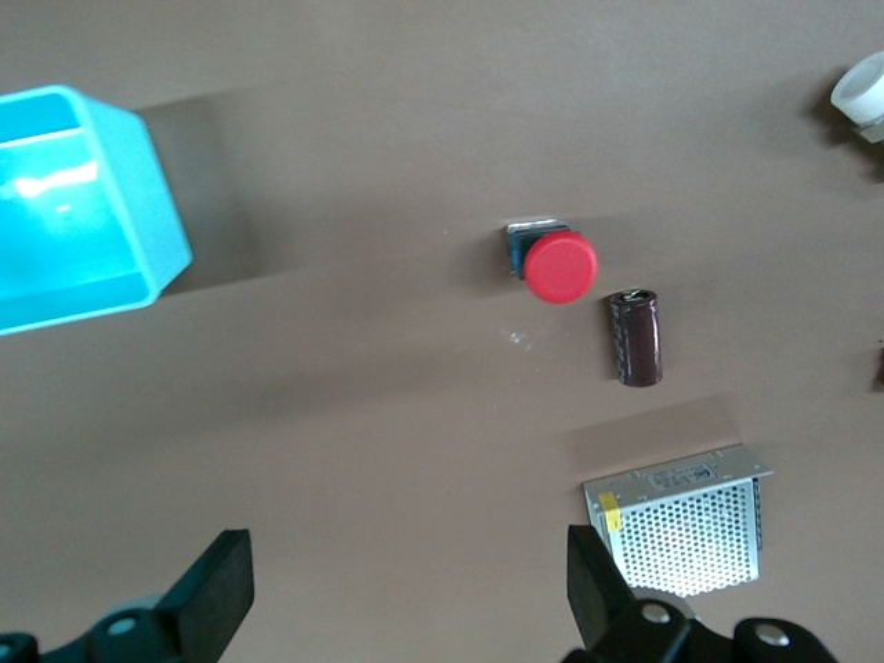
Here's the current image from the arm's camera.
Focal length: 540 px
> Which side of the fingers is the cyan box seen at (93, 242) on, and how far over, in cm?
21 centimeters to the left.
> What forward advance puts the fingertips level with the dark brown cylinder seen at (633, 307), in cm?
19 centimeters.
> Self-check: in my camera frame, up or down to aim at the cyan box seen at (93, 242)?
Up.
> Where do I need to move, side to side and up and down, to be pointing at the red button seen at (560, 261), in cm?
7 centimeters to the right, then 9 centimeters up.
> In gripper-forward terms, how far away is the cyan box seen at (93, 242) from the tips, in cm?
18 centimeters.
